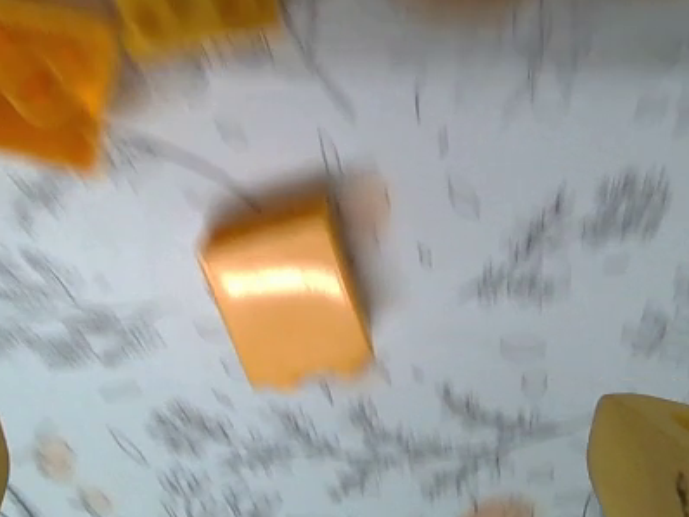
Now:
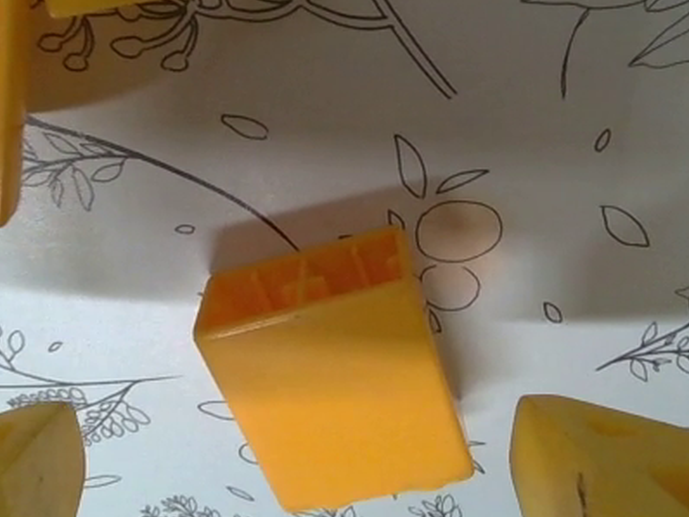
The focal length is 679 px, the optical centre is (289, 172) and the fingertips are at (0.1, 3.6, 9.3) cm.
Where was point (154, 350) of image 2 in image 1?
[166, 278]
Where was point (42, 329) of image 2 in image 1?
[93, 265]
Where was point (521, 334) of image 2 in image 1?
[407, 275]
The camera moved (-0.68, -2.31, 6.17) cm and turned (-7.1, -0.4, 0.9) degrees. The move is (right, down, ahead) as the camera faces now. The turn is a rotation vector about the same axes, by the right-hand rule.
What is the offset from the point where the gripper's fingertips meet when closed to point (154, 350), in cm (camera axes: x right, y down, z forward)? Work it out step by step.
Same point in image 1: (166, 278)
Lens distortion: small
Corrected for the turn = (166, 278) rotated by (7.1, 0.4, -0.9) degrees = (173, 195)
Disparity in y = 195 - 350 = -155 px
Pixels from centre = 195 - 172 = 23 px
Depth = (focal length × move down - pixels from centre × move ahead) / disparity = (679 × (-2.31) - 23 × 6.17) / (-155) = (-1568.49 - 141.91) / (-155) = -1710.4 / (-155) = 11.0 cm
Right of the camera = (x - centre x) × depth / focal length = (154 - 289) × 11.0 / 679 = -2.2 cm
Down from the camera = (y - centre y) × depth / focal length = (350 - 172) × 11.0 / 679 = 2.9 cm
Offset = (right, down, depth) - fingertips = (-2.2, 2.9, 11.0) - (0.1, 3.6, 9.3) = (-2.3, -0.7, 1.7) cm
Would the fingertips close on that exact spot? no
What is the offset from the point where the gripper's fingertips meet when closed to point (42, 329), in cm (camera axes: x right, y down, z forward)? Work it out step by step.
Same point in image 1: (93, 265)
Lens distortion: small
Corrected for the turn = (93, 265) rotated by (7.1, 0.4, -0.9) degrees = (101, 183)
Disparity in y = 183 - 329 = -146 px
Pixels from centre = 183 - 172 = 11 px
Depth = (focal length × move down - pixels from centre × move ahead) / disparity = (679 × (-2.31) - 11 × 6.17) / (-146) = (-1568.49 - 67.87) / (-146) = -1636.36 / (-146) = 11.2 cm
Right of the camera = (x - centre x) × depth / focal length = (42 - 289) × 11.2 / 679 = -4.1 cm
Down from the camera = (y - centre y) × depth / focal length = (329 - 172) × 11.2 / 679 = 2.6 cm
Offset = (right, down, depth) - fingertips = (-4.1, 2.6, 11.2) - (0.1, 3.6, 9.3) = (-4.2, -1.0, 1.9) cm
Would the fingertips close on that exact spot? no
